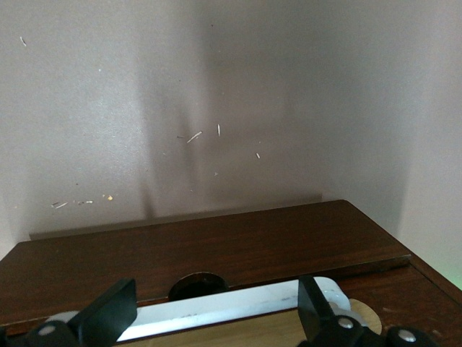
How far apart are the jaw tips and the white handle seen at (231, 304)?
2.1 centimeters.
